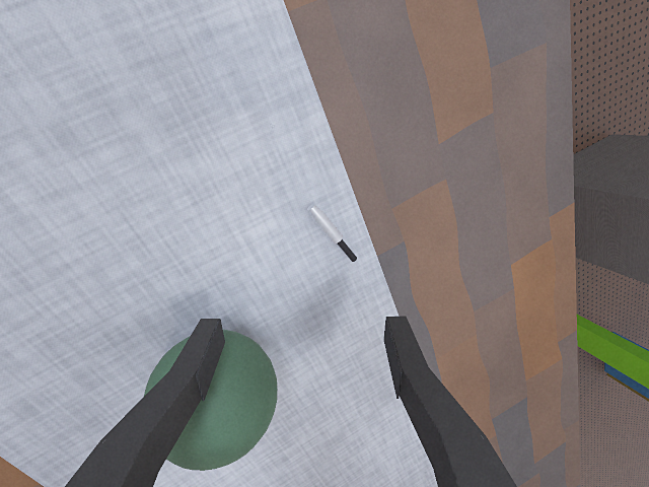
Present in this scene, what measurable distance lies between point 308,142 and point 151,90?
0.235 ft

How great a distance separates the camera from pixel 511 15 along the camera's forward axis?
18.2cm

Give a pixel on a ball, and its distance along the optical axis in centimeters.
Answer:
[225,405], 13.6 centimeters

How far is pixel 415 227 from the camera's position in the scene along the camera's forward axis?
0.208m

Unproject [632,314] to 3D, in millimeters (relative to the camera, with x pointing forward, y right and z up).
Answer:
(1995, 1845, -423)

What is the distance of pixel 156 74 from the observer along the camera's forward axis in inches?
5.44

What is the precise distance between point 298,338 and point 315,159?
10.8 cm

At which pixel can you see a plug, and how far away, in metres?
(330, 229), 0.179 metres

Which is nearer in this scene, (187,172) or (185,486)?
(187,172)

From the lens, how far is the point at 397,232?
20.5cm

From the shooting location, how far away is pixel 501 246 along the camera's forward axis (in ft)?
0.779

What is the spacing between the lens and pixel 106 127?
5.46 inches

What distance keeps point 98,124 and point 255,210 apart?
7.4cm

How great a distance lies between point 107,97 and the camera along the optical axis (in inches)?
5.34

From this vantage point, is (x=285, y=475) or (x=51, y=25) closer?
(x=51, y=25)

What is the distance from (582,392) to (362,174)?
8.858ft

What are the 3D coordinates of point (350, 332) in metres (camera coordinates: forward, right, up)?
(0.217, 0.017, -0.058)

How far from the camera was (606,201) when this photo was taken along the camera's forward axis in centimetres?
112.0

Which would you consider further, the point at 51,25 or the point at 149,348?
the point at 149,348
